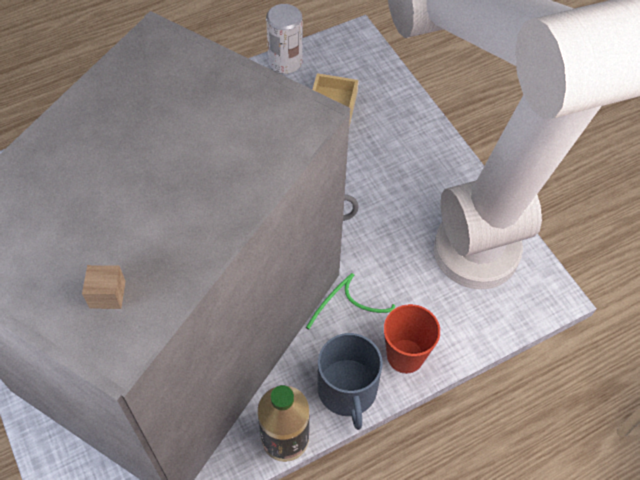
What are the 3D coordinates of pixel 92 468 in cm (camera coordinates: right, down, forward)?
(-32.7, 32.9, 117.6)

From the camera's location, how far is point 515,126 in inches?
39.74

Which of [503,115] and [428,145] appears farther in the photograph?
[503,115]

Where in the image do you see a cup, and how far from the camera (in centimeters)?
(410, 337), 127.6 centimeters

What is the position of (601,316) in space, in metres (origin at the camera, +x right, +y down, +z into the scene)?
(0.804, 0.219, 2.336)

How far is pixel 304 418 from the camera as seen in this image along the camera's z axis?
1.089 metres

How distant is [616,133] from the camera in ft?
8.816

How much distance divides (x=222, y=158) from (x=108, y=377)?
29.1 centimetres

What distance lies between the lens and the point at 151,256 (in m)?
0.890

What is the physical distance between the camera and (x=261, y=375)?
1.219 m

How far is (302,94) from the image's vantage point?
101.4 centimetres

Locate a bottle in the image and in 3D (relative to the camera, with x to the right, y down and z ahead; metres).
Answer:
(284, 423), at (-0.047, 0.241, 1.074)

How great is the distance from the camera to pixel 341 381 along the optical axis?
124.6 centimetres

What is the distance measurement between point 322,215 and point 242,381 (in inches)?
10.25

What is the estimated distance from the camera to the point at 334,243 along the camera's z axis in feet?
4.021

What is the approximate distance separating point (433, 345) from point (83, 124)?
1.884 feet

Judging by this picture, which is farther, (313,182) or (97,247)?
(313,182)

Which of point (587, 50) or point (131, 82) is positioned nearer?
point (587, 50)

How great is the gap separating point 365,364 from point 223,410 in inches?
9.50
